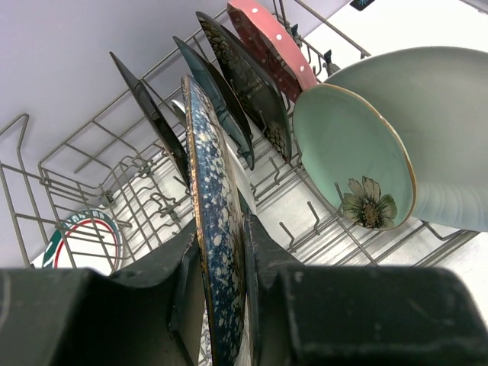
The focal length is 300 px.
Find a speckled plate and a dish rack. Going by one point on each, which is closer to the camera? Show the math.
Speckled plate: at (255, 87), depth ≈ 41.4 cm
Dish rack: at (141, 192), depth ≈ 59.4 cm
Compare the depths: 41.4 < 59.4
Answer: speckled plate
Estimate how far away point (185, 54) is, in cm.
42.0
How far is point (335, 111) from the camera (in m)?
0.344
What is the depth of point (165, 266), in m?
0.080
